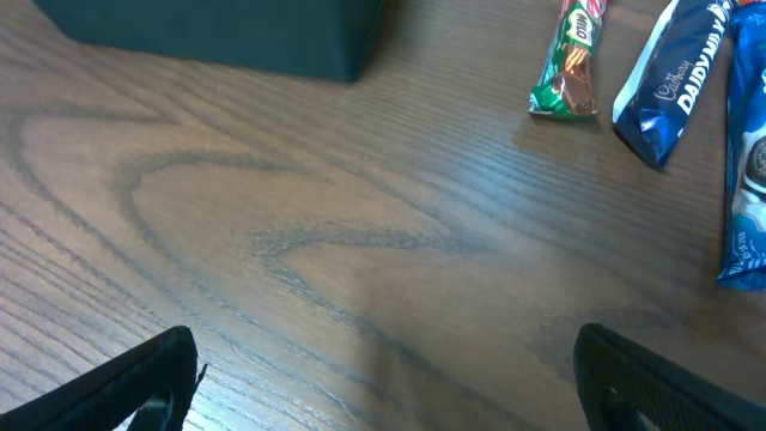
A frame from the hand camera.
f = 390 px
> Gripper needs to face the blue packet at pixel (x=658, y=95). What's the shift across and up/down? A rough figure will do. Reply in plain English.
Correction is 14cm right and 5cm up.
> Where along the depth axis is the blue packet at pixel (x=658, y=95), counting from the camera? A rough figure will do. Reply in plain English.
I'd say 19cm.
